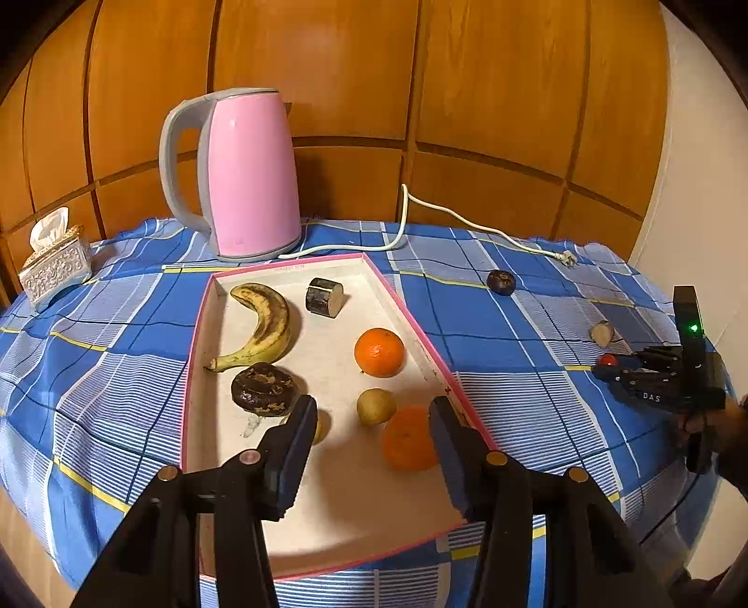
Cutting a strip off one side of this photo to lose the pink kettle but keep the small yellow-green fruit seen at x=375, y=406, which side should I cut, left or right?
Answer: Left
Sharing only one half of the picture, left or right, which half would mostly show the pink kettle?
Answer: Left
